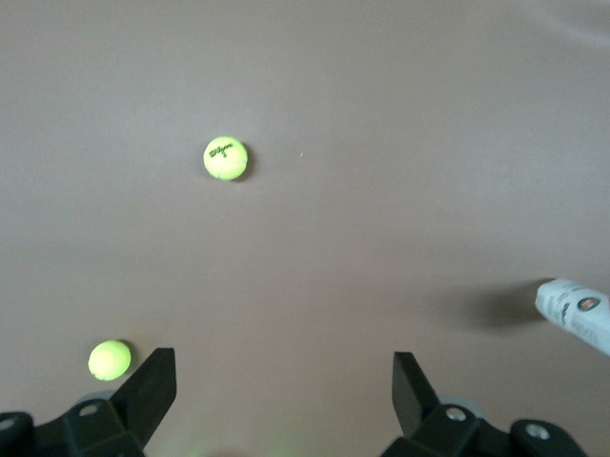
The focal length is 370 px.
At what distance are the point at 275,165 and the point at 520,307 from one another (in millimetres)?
489

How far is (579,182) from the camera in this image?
1.983ft

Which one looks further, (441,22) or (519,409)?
(519,409)

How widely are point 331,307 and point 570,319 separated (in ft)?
1.178

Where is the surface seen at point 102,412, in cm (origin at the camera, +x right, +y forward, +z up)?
(-5.8, 10.4, -5.1)

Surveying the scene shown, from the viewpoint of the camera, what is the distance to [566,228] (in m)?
0.614

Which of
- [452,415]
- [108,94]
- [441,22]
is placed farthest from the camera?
[108,94]

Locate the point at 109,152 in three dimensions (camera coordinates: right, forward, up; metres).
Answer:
(-0.349, 0.644, 0.140)

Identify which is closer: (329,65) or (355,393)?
(329,65)

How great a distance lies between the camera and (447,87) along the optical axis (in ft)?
1.959

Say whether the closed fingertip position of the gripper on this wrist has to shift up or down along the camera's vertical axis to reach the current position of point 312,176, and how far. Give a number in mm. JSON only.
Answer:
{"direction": "up", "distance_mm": 157}

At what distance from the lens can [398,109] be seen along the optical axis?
606mm

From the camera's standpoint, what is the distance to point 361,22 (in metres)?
0.593

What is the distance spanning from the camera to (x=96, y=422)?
100 millimetres

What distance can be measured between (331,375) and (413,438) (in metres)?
0.619

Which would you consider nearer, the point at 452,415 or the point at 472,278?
the point at 452,415

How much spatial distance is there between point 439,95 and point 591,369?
0.544m

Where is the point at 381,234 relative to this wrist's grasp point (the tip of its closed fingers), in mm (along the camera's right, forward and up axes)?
(136, 468, 59)

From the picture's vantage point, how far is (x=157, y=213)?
65.2 centimetres

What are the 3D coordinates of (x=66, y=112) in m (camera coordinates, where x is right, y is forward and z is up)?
(-0.423, 0.640, 0.210)

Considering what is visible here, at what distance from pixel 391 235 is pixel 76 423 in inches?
22.53

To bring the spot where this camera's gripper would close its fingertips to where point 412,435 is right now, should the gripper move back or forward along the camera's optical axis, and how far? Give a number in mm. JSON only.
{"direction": "back", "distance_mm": 76}

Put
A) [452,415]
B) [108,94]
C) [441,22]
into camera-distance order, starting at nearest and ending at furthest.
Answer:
[452,415]
[441,22]
[108,94]

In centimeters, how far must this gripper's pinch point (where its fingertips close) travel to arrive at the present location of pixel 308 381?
55.0

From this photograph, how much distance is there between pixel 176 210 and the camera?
650 mm

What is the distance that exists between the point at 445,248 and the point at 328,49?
38.4cm

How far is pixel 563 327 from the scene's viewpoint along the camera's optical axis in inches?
21.52
